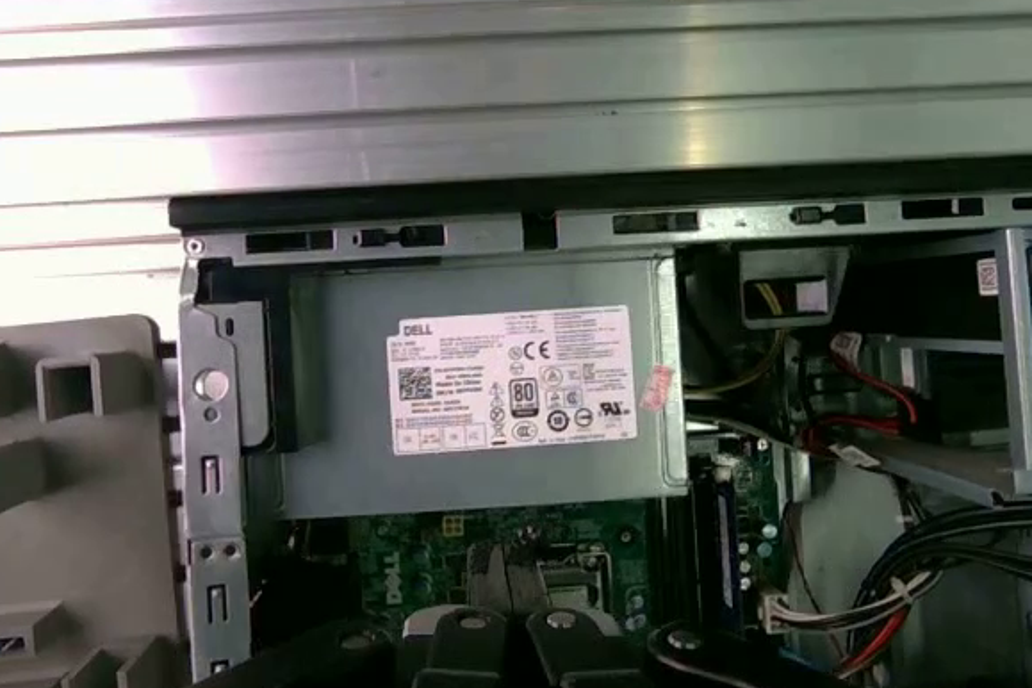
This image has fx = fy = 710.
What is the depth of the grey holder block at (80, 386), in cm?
33.2
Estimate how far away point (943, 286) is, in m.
0.260
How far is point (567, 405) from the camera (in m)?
0.224
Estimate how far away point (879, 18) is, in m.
0.391
